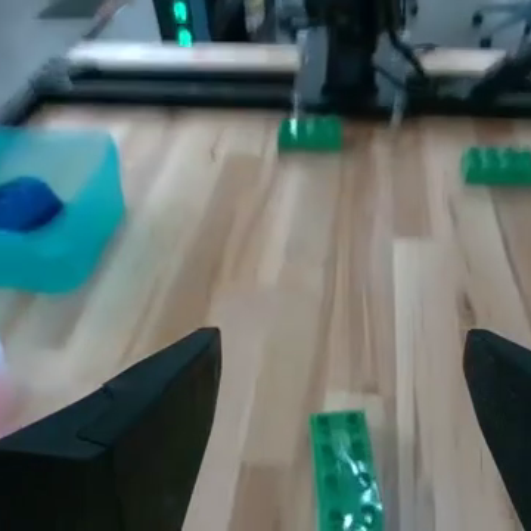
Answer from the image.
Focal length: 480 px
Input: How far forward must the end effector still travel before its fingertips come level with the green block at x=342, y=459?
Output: about 0.099 meters
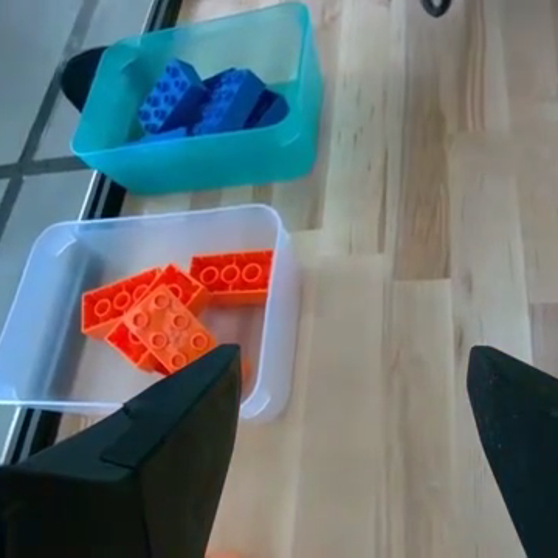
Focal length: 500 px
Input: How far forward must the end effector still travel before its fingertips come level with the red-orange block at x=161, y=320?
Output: about 0.167 meters
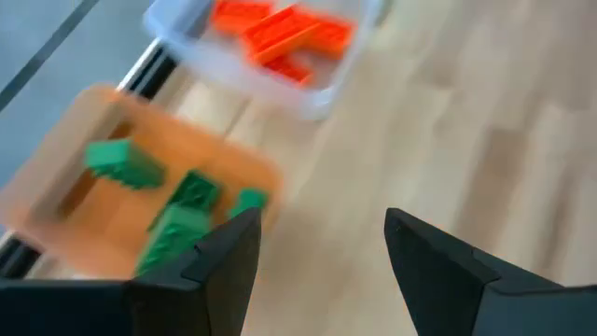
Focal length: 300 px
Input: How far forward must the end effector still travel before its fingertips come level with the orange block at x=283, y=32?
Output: about 0.215 meters
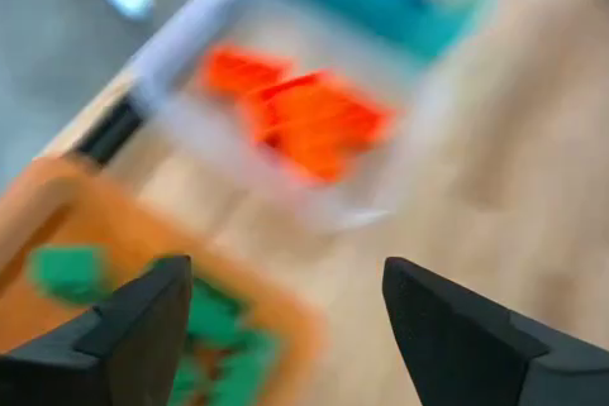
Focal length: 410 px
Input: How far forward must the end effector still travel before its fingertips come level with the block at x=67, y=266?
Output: about 0.083 meters
